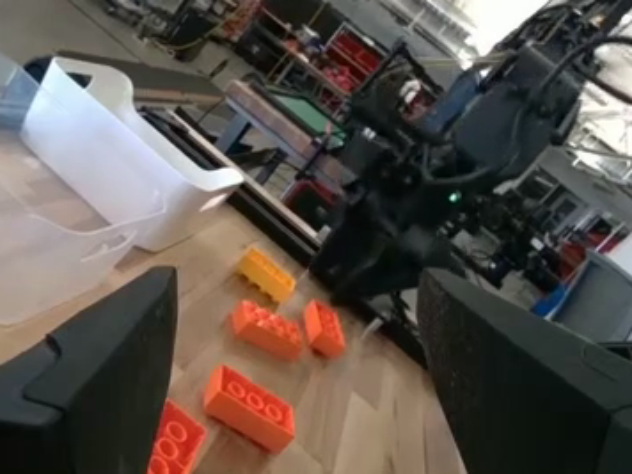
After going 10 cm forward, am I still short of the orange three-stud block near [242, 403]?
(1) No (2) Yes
2
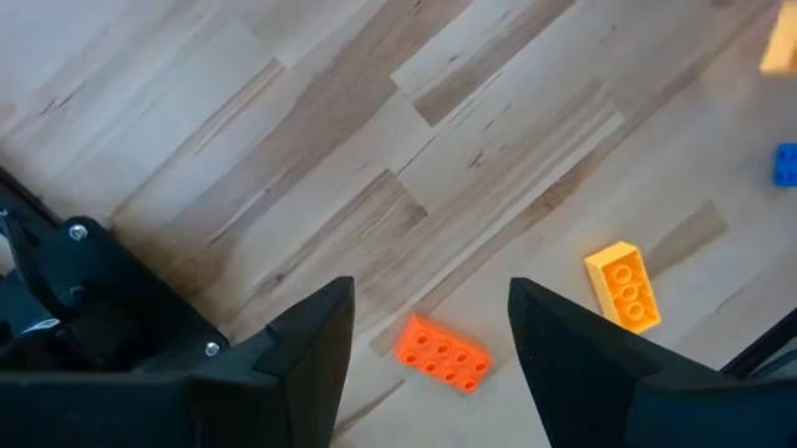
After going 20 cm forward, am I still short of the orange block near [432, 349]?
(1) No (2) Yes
1
